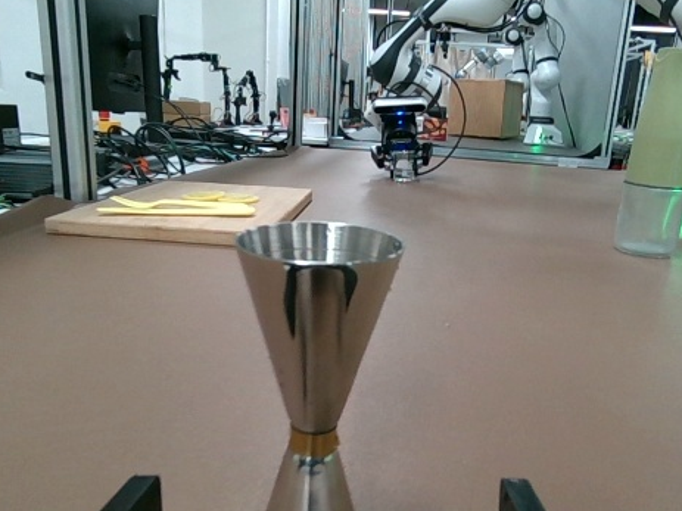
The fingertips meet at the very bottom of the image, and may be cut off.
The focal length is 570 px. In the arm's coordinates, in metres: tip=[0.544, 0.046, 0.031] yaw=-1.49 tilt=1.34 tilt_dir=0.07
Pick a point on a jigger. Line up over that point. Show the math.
Jigger: at (314, 408)
Spot straight below the gripper: (333, 488)
Gap right in the image ≈ -0.006 m
Gap up in the image ≈ 0.008 m
Image right, in the arm's axes = (cos(yaw), sin(yaw)) = (cos(-1.49), sin(-1.49)) = (0.081, -0.997)
Image up, in the arm's axes = (-sin(yaw), cos(yaw)) = (0.997, 0.081)
Move = gap right × image right + gap up × image up = -0.006 × (0.081, -0.997) + 0.008 × (0.997, 0.081) = (0.007, 0.007) m
Target = tip + move = (0.544, 0.046) + (0.007, 0.007) = (0.551, 0.053) m
Distance to move = √(0.007² + 0.007²) = 0.010 m
Lined up before the move (within 0.02 m)? 0.010 < 0.02, so yes
